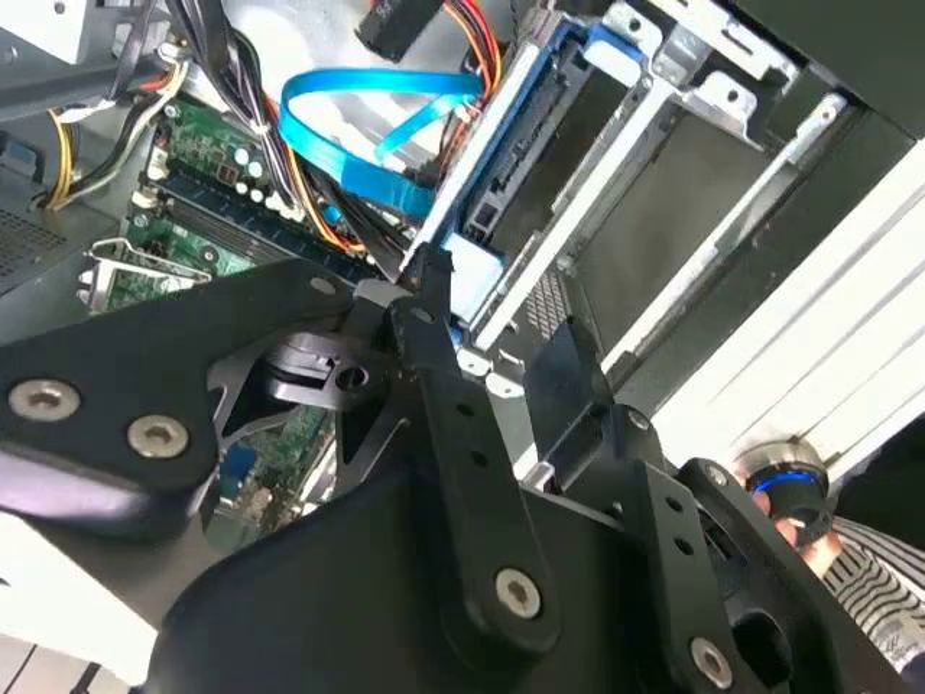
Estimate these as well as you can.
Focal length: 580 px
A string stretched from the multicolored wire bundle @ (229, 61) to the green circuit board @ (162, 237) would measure 150 mm.
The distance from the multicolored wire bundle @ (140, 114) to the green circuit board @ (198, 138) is 30 mm.
